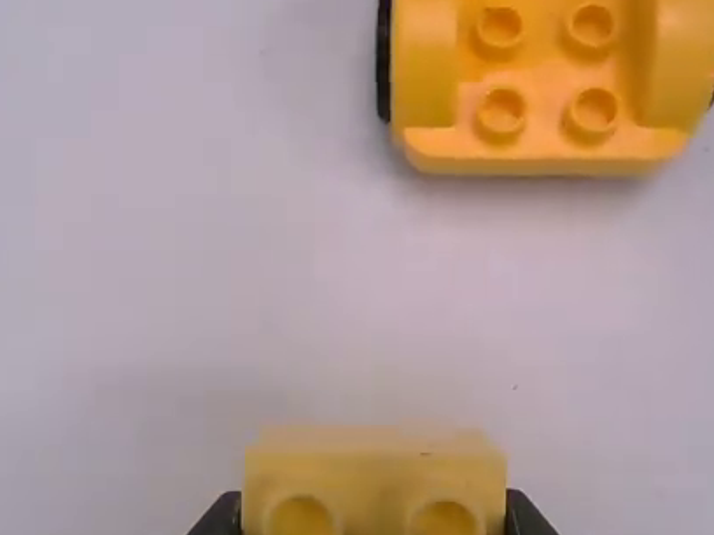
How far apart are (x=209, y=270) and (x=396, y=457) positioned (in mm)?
73

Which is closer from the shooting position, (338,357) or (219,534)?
(219,534)

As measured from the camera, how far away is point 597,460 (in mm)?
129

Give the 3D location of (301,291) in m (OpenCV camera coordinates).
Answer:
(-0.011, 0.005, 0.139)

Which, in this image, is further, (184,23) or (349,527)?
(184,23)

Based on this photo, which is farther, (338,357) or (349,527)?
(338,357)

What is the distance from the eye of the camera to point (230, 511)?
83mm

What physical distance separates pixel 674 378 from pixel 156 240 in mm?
108

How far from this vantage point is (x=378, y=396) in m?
0.134

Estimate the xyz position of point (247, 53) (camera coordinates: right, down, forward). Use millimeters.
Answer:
(-24, -47, 151)

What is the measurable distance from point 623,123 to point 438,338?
0.052 m

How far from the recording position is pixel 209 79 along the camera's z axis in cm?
15.0

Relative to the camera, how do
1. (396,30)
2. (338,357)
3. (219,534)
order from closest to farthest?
(219,534)
(396,30)
(338,357)

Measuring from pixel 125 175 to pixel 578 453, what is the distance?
0.357ft

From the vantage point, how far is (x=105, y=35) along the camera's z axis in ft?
0.504

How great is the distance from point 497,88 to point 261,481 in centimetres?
7.7

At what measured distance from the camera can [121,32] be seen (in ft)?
0.504

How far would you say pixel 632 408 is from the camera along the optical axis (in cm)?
13.1

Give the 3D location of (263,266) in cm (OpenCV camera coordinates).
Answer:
(-1.9, 0.0, 14.1)

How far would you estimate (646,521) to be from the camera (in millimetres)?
127

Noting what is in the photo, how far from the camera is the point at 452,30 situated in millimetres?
115

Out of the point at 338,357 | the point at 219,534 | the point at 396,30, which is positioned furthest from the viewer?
the point at 338,357

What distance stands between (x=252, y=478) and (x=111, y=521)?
66 millimetres
